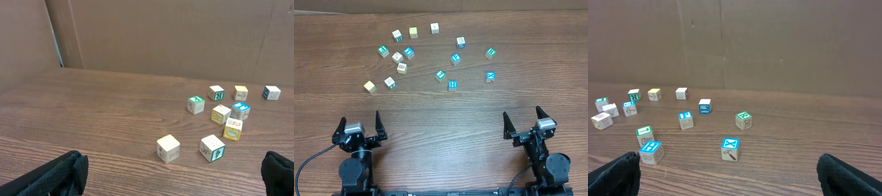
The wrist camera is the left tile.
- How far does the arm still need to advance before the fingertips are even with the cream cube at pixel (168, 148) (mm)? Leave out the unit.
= 152
